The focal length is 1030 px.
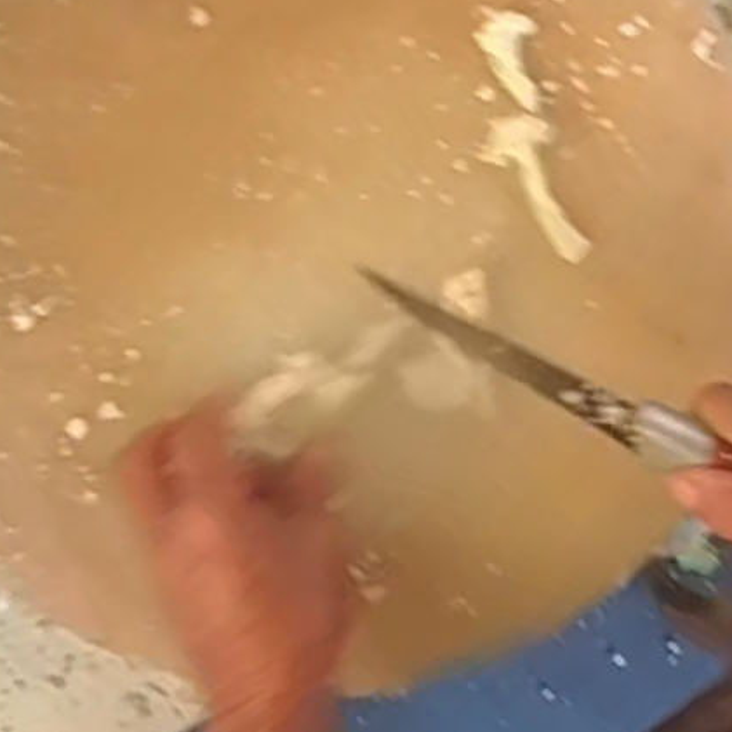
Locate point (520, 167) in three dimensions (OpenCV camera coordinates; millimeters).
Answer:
(71, -92, 473)

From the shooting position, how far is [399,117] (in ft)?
1.58

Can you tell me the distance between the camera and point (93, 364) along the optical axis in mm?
465

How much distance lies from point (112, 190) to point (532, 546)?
0.25 meters

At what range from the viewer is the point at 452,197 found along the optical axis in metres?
0.48

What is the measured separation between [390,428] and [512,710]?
54.8 cm

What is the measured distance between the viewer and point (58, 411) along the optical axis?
0.46 m

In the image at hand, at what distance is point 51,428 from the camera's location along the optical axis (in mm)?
460

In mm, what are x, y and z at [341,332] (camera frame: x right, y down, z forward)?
(-11, -15, 470)

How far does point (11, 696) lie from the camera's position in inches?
18.92

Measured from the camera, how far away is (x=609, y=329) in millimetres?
468

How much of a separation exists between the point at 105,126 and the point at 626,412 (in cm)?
27.0

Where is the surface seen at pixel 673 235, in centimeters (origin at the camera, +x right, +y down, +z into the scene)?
(14.1, -6.0, 47.5)

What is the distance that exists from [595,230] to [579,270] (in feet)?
0.07

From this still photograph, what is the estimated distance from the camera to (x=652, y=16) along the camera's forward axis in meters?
0.48

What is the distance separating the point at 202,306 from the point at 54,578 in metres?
0.13

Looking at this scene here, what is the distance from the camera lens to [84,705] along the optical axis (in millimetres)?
477

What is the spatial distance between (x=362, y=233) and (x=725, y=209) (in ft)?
0.55
